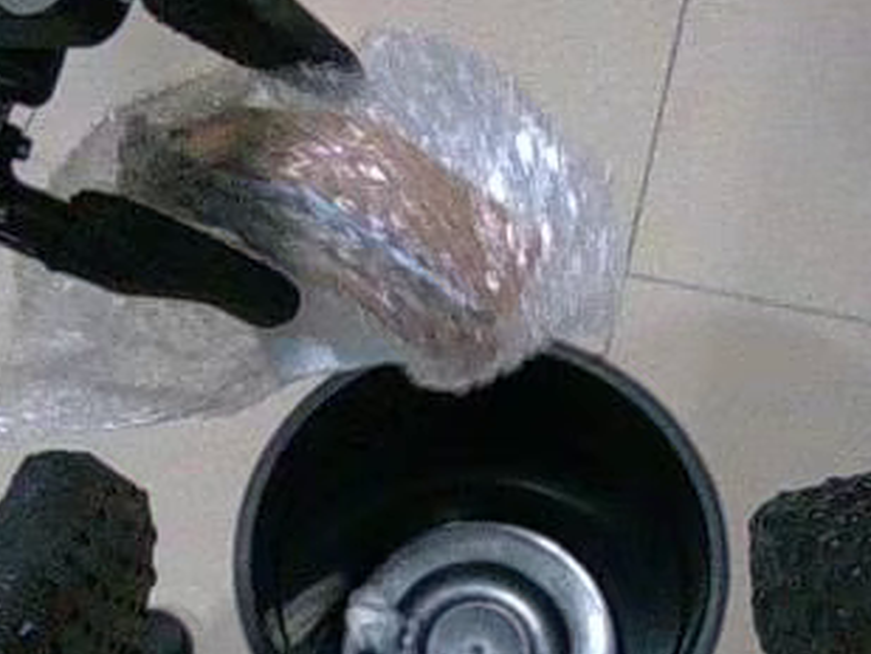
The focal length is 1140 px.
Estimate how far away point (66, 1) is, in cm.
19.3
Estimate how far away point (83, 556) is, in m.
0.084
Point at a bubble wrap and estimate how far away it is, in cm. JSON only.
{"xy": [449, 238], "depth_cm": 30.6}
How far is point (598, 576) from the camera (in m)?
0.742
